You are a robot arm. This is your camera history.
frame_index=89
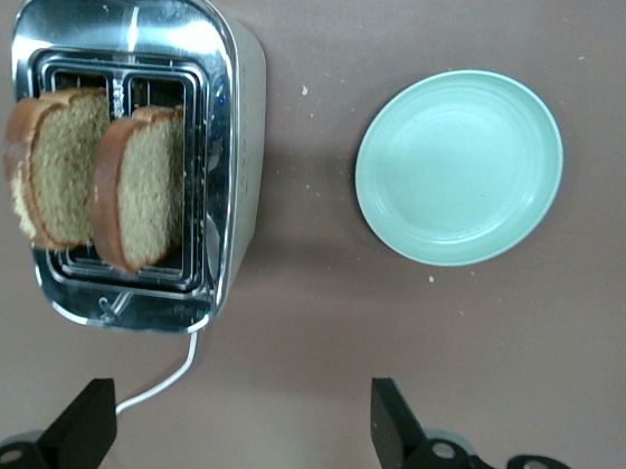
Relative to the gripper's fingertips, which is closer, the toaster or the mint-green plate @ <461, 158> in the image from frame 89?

toaster

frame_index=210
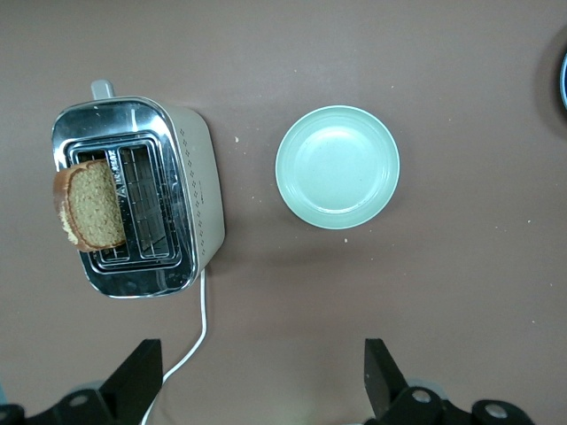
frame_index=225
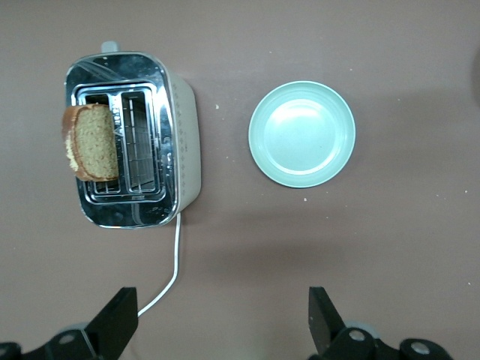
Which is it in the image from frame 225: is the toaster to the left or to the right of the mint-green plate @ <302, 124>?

left

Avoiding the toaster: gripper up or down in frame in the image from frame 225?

down

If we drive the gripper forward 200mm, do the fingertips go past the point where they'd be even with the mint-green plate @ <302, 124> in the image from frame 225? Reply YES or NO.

NO.

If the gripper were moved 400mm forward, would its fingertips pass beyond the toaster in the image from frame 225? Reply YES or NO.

YES.

